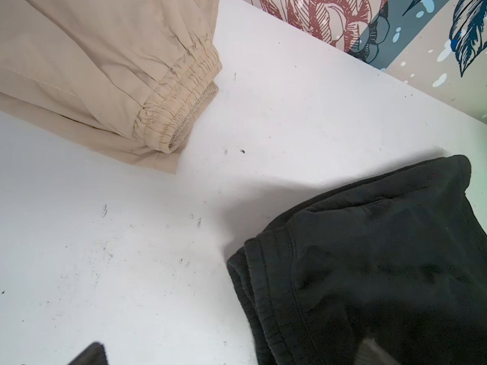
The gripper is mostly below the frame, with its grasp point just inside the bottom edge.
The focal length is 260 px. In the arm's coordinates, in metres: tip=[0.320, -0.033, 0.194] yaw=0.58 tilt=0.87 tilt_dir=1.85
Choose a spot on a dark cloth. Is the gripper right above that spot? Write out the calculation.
Dark cloth: pixel (418, 286)
Where the gripper would land: (166, 325)
Gap right in the picture ≈ 0.309 m
Gap up in the picture ≈ 0.038 m
Picture right, in the arm's axes = (cos(yaw), sin(yaw)) = (cos(0.58), sin(0.58)) = (0.836, 0.548)
Picture up, in the arm's axes = (-sin(yaw), cos(yaw)) = (-0.548, 0.836)
Move = gap right × picture right + gap up × picture up = 0.309 × (0.836, 0.548) + 0.038 × (-0.548, 0.836) = (0.237, 0.201) m
Goal = tip + move = (0.320, -0.033) + (0.237, 0.201) = (0.557, 0.168) m
Distance to move = √(0.237² + 0.201²) = 0.311 m
Lined up (within 0.02 m)? 0.311 ≥ 0.02, so no
